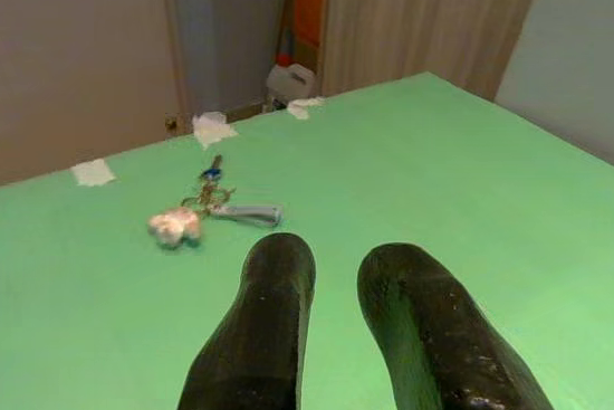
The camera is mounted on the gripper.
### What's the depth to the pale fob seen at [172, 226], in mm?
375 millimetres

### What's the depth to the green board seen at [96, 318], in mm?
330 millimetres

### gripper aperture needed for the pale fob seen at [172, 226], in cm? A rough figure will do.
4 centimetres

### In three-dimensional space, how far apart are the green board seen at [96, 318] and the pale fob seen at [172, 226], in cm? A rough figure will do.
9 centimetres

